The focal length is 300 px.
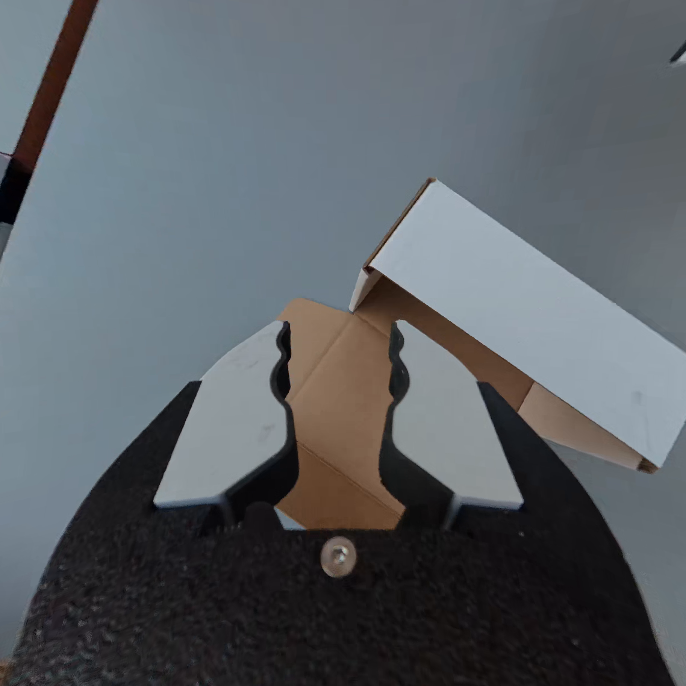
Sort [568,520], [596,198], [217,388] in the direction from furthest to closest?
1. [596,198]
2. [217,388]
3. [568,520]

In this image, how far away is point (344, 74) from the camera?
0.834 ft

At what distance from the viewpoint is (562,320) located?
0.132m

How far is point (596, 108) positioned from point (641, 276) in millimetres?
145

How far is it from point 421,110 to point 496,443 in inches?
11.11

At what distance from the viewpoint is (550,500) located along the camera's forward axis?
61 mm

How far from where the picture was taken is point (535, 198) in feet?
0.823

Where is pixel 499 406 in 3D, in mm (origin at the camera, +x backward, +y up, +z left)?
(-83, -18, -42)

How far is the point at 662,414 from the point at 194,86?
36.8cm

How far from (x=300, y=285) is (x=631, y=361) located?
19.7 cm

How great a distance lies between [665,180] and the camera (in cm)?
25.6

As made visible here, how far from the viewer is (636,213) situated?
0.829 ft

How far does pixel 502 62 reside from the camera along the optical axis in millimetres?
260

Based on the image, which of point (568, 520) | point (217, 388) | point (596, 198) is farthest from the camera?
point (596, 198)

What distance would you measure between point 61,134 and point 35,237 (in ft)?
0.277

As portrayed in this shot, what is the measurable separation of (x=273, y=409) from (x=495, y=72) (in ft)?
1.098

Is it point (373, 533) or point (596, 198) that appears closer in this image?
point (373, 533)

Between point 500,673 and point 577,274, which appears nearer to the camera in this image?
point 500,673

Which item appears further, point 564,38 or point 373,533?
point 564,38

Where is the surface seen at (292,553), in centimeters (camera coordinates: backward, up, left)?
(-4.8, -3.4, 0.8)

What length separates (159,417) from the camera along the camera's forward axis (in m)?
0.078

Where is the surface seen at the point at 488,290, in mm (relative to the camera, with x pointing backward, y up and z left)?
(-132, 22, -62)

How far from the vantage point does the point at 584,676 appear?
3.7 centimetres
